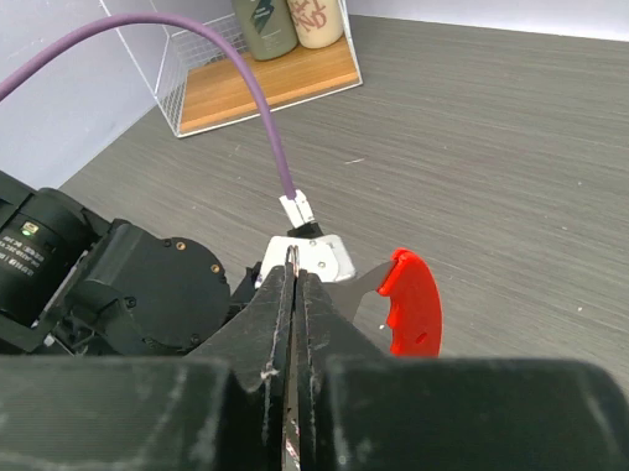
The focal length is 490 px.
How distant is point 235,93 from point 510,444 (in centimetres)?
79.3

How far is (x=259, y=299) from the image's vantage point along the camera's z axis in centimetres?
11.4

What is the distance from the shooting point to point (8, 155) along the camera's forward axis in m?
0.752

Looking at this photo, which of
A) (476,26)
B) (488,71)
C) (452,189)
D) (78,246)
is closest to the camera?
(78,246)

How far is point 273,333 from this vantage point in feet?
0.313

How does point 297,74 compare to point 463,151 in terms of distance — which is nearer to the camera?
point 463,151

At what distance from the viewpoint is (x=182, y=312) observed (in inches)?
9.22

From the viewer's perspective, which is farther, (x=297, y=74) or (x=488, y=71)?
(x=297, y=74)

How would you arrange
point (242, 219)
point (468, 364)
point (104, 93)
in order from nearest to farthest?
point (468, 364), point (242, 219), point (104, 93)

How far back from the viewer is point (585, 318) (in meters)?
0.418

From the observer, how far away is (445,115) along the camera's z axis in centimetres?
62.8

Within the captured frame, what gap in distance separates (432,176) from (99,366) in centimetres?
55.8

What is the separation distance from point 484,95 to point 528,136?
0.098m

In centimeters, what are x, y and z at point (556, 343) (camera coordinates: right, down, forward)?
(20.3, 9.0, 41.1)

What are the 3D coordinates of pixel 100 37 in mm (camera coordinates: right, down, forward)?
(-364, -338, 804)

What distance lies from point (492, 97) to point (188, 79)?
0.511 m

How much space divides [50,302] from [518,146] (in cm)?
50.1

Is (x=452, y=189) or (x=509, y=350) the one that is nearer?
(x=509, y=350)

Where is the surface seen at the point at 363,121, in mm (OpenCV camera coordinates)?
(66, -156, 662)

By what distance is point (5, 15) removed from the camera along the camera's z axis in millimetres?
684

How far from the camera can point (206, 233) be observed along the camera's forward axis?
23.75 inches

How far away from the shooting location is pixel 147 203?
0.670 metres
